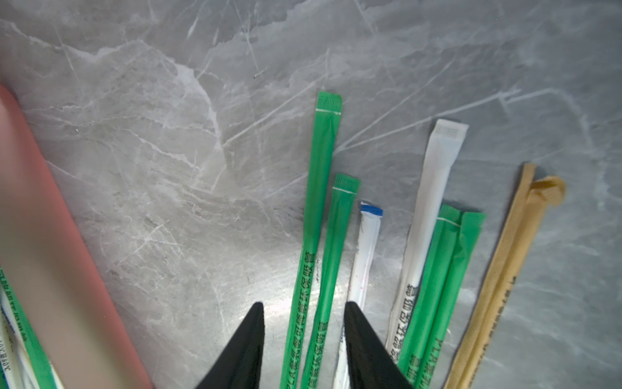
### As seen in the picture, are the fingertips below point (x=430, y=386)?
No

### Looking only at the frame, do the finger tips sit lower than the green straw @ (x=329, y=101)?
Yes

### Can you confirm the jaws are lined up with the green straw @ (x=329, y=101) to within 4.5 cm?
No

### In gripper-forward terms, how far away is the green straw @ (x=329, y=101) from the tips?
6.0 cm

